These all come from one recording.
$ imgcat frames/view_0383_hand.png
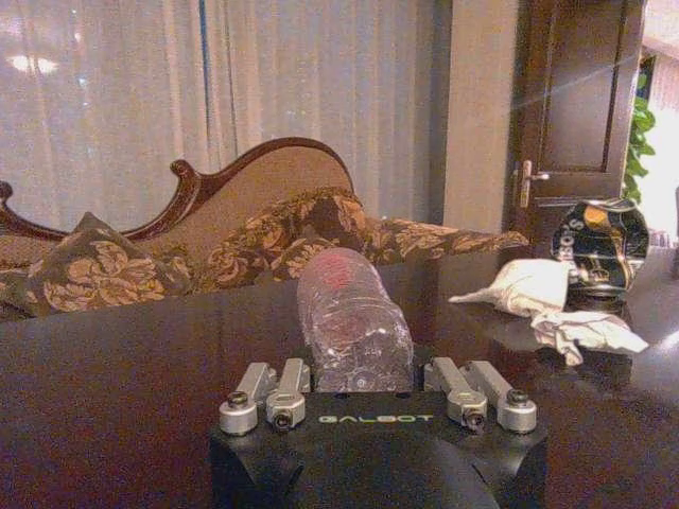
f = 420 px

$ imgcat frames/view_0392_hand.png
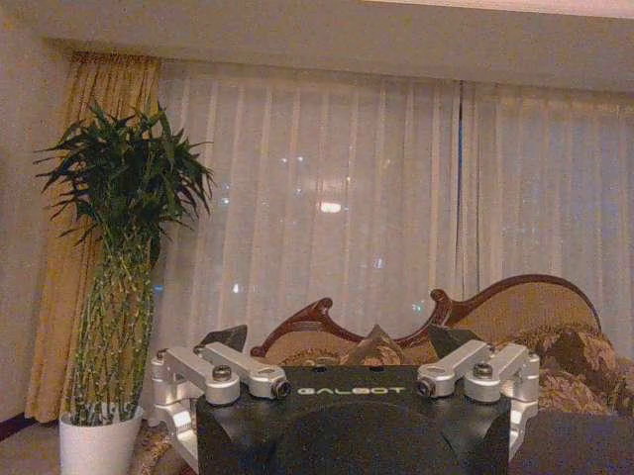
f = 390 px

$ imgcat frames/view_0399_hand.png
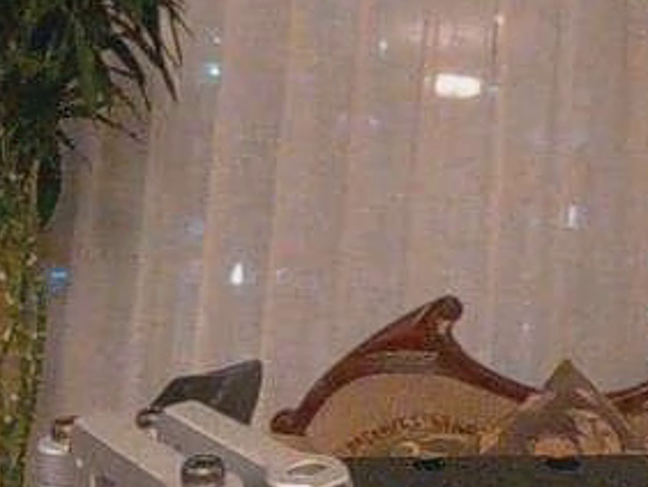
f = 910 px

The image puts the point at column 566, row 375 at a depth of 1.70 m.
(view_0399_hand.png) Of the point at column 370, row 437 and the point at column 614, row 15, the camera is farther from the point at column 614, row 15.
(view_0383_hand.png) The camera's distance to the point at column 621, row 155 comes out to 2.47 m.
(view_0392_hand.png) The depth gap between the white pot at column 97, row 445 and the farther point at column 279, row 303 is 0.93 m.
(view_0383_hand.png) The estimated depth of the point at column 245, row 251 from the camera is 1.52 m.
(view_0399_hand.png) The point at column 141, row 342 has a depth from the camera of 2.64 m.
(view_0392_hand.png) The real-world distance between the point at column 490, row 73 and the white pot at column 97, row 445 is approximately 2.87 m.
